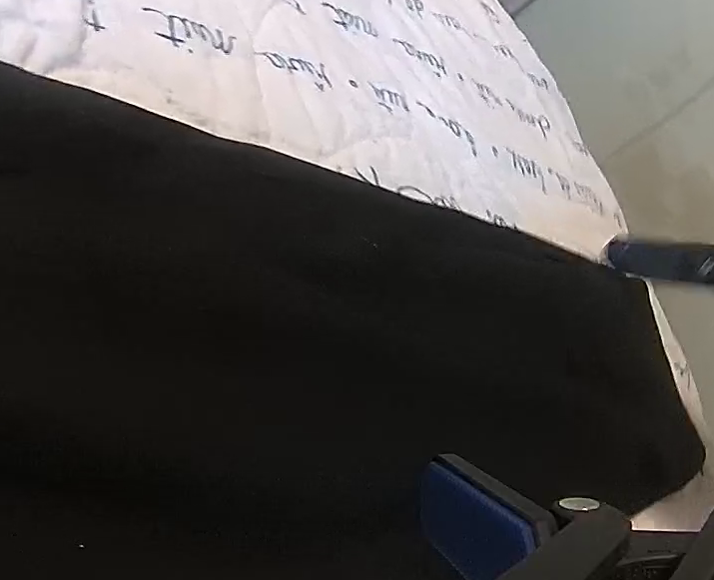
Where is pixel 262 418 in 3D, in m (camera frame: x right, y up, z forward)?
(-0.026, -0.036, 0.203)

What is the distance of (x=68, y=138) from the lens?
191 millimetres

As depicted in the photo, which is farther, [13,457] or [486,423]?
[486,423]

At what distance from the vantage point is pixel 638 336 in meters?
0.45

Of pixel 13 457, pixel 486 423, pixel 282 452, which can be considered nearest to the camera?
pixel 13 457

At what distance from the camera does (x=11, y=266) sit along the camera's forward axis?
16.1 cm

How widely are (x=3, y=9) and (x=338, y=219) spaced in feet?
0.46

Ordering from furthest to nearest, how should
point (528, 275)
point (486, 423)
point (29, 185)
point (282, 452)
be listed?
point (528, 275), point (486, 423), point (282, 452), point (29, 185)

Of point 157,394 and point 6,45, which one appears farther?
point 6,45

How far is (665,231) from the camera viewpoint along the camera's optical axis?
82.3cm

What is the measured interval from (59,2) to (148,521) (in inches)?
7.43

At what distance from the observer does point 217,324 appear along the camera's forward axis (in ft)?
0.67

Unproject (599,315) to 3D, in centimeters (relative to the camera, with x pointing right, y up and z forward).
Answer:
(14.3, -1.5, 41.8)

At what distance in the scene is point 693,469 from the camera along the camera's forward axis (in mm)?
432

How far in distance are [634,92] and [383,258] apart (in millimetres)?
721

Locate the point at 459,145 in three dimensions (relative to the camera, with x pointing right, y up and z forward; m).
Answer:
(0.061, 0.082, 0.423)

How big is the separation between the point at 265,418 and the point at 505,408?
0.14 m

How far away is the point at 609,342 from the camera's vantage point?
413 millimetres

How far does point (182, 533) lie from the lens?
0.553 ft

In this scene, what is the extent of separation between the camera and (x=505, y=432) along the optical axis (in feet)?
0.98

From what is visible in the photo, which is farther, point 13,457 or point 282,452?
point 282,452
